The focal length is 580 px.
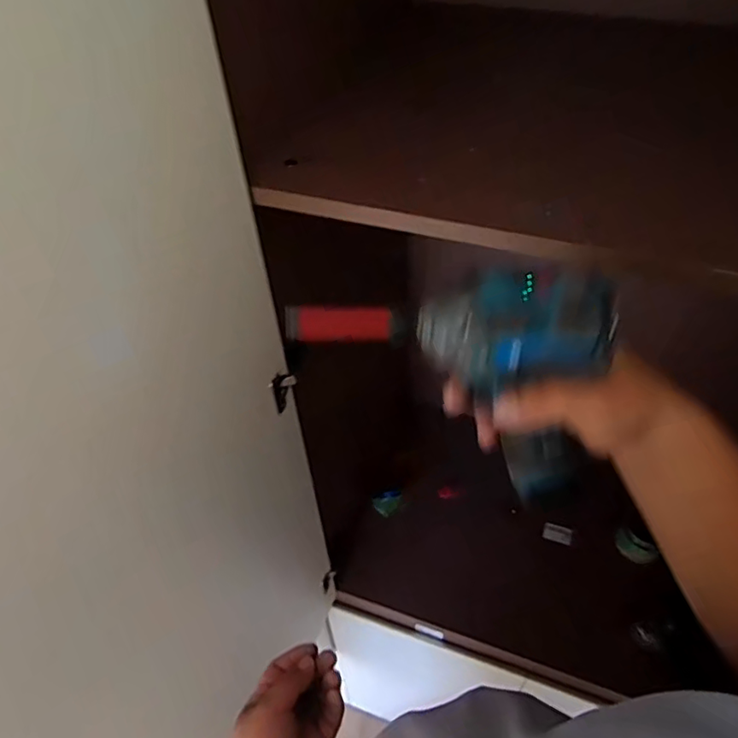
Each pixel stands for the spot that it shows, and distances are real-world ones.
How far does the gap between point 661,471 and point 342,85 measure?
0.58 m

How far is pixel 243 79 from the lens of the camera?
2.355 feet

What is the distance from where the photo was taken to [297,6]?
2.274ft

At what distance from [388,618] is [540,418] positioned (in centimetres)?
102.5

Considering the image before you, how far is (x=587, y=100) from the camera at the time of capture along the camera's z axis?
2.875ft

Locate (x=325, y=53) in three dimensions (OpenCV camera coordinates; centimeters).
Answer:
(-5.4, -38.7, 71.7)

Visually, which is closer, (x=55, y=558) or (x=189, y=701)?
(x=55, y=558)

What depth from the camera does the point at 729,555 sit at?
1.294ft

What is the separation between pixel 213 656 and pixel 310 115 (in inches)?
26.61

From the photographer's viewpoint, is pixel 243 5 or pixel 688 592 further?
pixel 243 5

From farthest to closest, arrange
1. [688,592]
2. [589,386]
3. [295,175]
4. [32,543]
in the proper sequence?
[295,175], [32,543], [688,592], [589,386]

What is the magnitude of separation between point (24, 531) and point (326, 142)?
0.56 metres

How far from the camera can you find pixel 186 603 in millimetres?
662

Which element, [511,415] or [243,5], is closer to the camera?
[511,415]

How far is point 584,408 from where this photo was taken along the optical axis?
0.36 m

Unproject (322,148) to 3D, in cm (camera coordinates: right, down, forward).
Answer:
(-6.0, -28.5, 75.4)

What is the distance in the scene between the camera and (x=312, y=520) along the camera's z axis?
0.97 metres

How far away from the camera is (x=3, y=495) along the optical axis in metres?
0.47

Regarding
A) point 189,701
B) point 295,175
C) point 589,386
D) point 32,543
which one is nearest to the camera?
point 589,386

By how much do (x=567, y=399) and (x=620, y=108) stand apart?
68.0 centimetres

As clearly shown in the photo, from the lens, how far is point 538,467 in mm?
411

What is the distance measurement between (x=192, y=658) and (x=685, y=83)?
37.24 inches

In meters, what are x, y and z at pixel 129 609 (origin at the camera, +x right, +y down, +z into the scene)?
(-0.239, 0.240, 0.583)
